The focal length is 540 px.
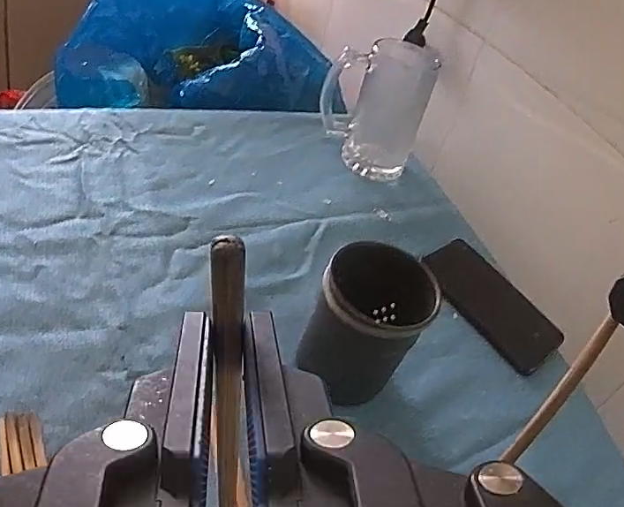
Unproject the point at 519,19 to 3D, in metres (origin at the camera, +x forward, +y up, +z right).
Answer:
(0.634, 0.295, 0.285)

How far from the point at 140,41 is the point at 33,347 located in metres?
0.606

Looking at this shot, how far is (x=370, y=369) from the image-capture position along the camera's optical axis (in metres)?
0.369

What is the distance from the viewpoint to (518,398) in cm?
44.7

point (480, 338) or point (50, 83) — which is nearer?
point (480, 338)

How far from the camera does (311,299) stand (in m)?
0.473

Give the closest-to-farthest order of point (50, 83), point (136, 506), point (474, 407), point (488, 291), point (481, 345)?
point (136, 506) → point (474, 407) → point (481, 345) → point (488, 291) → point (50, 83)

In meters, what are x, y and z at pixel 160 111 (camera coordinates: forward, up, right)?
(0.623, 0.171, -0.183)

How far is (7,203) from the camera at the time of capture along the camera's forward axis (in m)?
0.445

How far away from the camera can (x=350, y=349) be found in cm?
35.7

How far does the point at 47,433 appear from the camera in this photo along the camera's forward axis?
0.314 meters

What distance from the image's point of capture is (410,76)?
21.87 inches

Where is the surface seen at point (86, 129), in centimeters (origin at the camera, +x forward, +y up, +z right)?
(56.1, 13.7, -25.3)

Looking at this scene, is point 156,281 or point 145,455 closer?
point 145,455

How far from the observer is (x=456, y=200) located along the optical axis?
801 millimetres

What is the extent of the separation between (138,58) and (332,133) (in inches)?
14.31

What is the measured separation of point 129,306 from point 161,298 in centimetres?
2.8

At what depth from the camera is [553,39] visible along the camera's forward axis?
0.591 metres

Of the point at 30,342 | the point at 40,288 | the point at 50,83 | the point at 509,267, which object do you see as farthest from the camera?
the point at 50,83

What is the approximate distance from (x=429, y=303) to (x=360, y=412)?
0.100 metres

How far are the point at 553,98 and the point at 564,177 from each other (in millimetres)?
98

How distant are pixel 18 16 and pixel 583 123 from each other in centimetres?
139.2

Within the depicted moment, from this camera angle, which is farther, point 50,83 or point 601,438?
point 50,83
